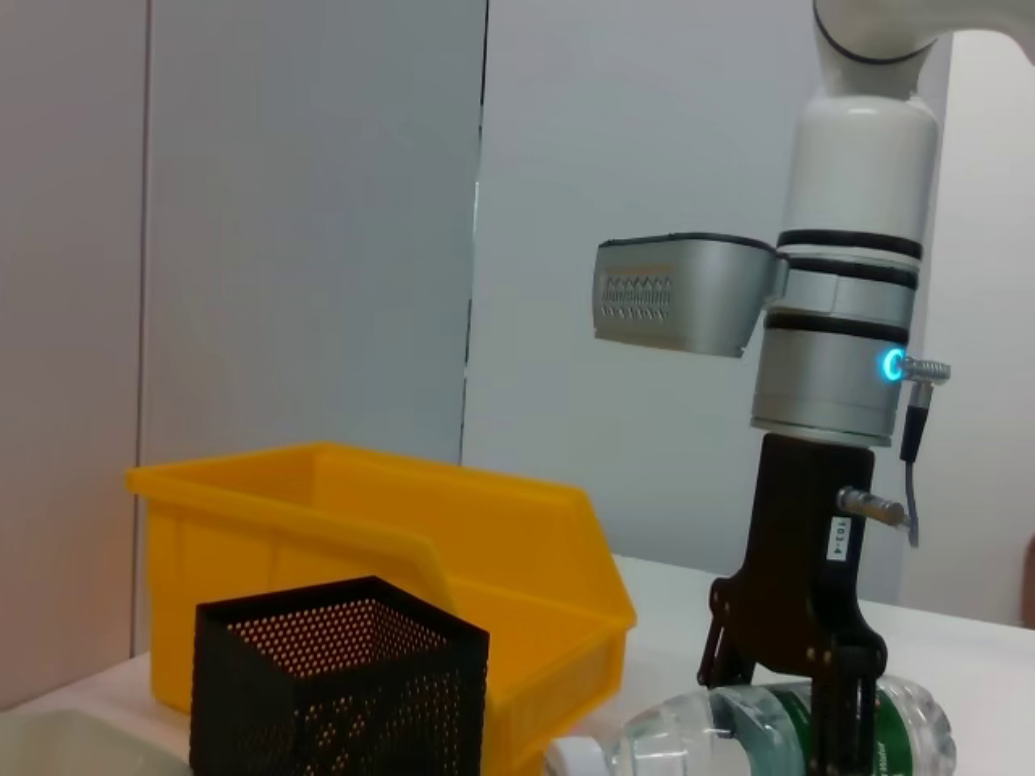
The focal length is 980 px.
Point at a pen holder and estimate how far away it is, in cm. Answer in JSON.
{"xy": [342, 681], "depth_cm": 28.3}
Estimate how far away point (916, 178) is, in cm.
35.2
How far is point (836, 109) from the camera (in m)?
0.356
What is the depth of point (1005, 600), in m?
2.401
